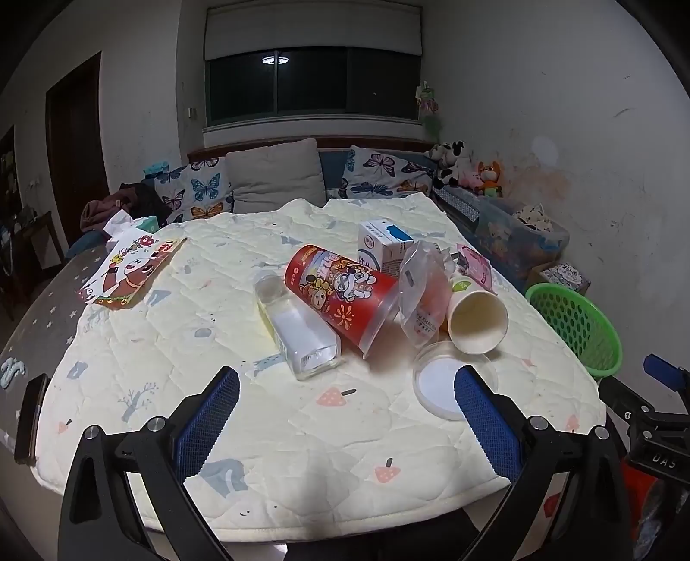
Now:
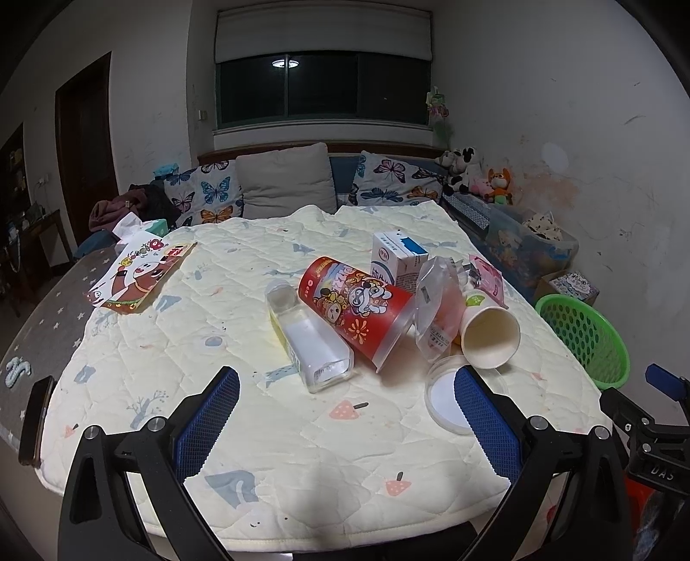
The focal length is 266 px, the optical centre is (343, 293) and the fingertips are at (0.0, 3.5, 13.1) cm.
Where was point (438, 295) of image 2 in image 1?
[423, 280]
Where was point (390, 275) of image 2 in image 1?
[376, 263]
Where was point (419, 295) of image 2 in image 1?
[403, 279]
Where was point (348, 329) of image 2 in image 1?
[334, 314]
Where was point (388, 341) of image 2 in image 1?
[373, 325]
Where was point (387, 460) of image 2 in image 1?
[376, 447]
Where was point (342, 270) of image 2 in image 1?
[327, 257]
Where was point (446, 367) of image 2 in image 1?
[434, 354]
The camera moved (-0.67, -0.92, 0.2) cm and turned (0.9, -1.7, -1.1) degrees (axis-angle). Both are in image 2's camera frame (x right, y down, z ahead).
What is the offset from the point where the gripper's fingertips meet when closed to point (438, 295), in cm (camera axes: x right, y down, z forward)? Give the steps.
Same point in image 1: (423, 280)
Lens distortion: too large to triangulate
Depth by eye ~ 22.4 cm
Right of the camera ~ 8.3 cm
Down from the camera ~ 0.2 cm
Offset = (right, down, depth) - fingertips = (8.3, 0.2, 22.4) - (0.0, 3.5, 13.1) = (8.3, -3.3, 9.3) cm
Between the fingers? no
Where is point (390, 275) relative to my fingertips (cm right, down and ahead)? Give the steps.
Same point in image 1: (376, 263)
Lens distortion: small
With the camera's turn undone = (376, 263) rotated by (-0.9, 1.7, 1.1) degrees = (385, 268)
Shift in y = 268 - 275 = -7 px, too small to triangulate
Depth by eye ~ 29.8 cm
Right of the camera = (x - centre x) * depth / focal length = (390 - 343) * 29.8 / 266 = 5.3 cm
Down from the camera = (y - centre y) * depth / focal length = (275 - 293) * 29.8 / 266 = -2.0 cm
Offset = (right, down, depth) - fingertips = (5.3, -2.0, 29.8) - (0.0, 3.5, 13.1) = (5.3, -5.5, 16.7) cm
Between the fingers? no
